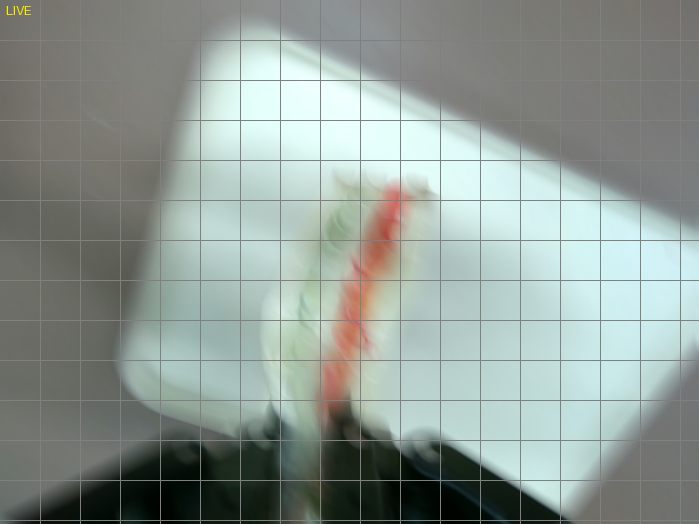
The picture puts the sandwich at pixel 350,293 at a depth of 14 centimetres.
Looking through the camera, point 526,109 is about 26 centimetres away.
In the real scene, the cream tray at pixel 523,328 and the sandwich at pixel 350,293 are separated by 21 centimetres, point to point.
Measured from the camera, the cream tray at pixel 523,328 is 31 centimetres away.
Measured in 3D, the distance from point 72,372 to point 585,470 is 42 centimetres.
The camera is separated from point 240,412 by 32 centimetres.
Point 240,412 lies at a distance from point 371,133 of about 23 centimetres.
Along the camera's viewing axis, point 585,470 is 36 centimetres out.
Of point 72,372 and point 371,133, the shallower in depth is point 371,133.
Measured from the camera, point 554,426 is 34 centimetres away.
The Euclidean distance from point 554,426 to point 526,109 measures 25 centimetres.
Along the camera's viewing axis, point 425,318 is 30 centimetres out.
